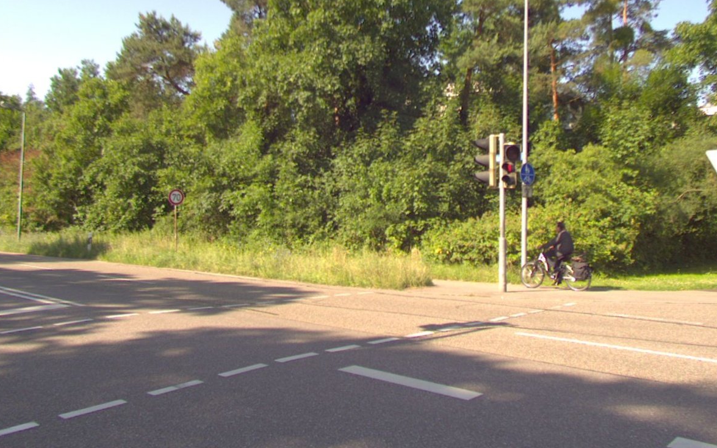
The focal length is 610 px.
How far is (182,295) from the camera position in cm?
1240

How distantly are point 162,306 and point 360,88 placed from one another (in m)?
19.5

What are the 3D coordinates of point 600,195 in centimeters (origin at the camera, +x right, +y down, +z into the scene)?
(766, -88, 1934)

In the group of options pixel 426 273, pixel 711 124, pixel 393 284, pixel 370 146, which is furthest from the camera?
pixel 711 124

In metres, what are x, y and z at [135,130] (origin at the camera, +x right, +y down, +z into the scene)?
(-12.80, -5.24, 34.76)

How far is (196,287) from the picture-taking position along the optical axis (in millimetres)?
14249

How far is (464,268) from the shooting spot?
17716 mm

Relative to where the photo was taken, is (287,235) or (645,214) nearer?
(645,214)

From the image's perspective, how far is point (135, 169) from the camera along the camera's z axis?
1329 inches

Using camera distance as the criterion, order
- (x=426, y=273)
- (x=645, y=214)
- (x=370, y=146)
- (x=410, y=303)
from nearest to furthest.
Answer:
(x=410, y=303)
(x=426, y=273)
(x=645, y=214)
(x=370, y=146)

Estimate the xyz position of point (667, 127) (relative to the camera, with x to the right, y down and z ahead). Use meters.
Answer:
(13.78, -4.19, 27.06)

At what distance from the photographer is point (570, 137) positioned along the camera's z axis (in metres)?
32.8

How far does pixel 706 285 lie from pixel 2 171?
1988 inches

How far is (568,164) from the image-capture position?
2112 cm

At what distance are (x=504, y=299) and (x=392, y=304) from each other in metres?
2.62

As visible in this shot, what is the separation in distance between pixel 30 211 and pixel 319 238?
26.8 metres

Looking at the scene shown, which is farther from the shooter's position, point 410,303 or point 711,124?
point 711,124

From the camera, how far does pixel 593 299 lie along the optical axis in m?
12.6

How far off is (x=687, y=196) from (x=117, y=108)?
1356 inches

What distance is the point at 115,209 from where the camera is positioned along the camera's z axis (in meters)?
35.5

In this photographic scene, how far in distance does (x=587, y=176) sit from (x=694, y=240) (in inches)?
294

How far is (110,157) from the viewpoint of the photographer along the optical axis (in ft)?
117

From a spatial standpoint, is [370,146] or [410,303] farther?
[370,146]
